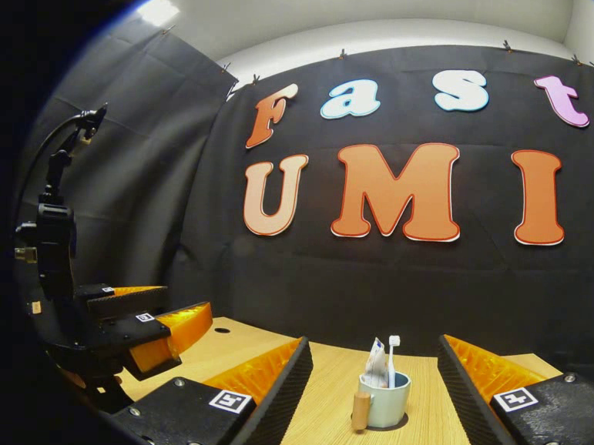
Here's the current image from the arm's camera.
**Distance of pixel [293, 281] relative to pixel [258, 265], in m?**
0.165 m

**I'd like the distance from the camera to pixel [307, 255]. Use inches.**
30.3 in

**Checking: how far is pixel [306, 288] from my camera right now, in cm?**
75.8 cm

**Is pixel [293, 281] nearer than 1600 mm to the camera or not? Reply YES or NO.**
YES

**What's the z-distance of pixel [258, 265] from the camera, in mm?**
883 mm

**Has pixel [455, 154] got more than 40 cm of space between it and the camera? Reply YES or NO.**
YES

